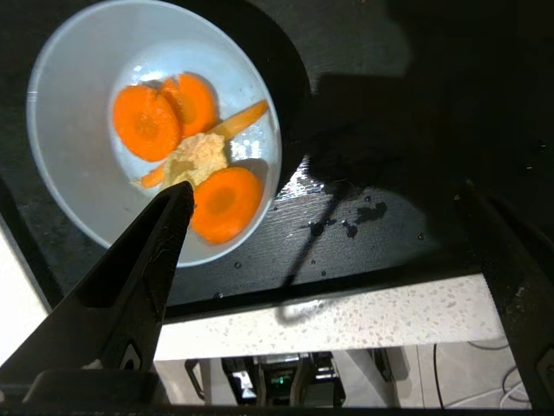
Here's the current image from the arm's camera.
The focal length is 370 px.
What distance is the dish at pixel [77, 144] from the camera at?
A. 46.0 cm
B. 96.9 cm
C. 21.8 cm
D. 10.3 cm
C

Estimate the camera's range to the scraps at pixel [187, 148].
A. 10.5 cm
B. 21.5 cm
B

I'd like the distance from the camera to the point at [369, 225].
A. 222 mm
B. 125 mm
A

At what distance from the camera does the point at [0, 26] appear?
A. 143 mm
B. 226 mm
B

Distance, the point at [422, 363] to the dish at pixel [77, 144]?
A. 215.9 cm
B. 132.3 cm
B

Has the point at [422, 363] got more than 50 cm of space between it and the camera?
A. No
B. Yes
B

